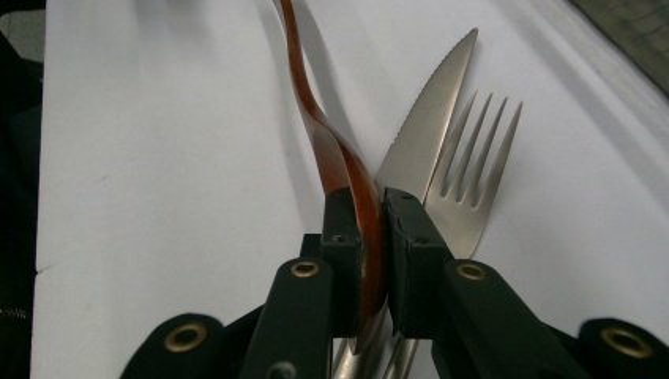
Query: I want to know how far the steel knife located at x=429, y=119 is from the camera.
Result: 14.1 cm
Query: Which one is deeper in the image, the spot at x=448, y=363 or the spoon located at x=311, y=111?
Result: The spoon located at x=311, y=111
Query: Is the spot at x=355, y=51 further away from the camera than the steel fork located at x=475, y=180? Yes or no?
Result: Yes
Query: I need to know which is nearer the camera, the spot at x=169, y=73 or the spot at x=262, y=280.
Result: The spot at x=262, y=280
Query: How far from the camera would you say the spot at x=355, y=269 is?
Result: 7.3 cm
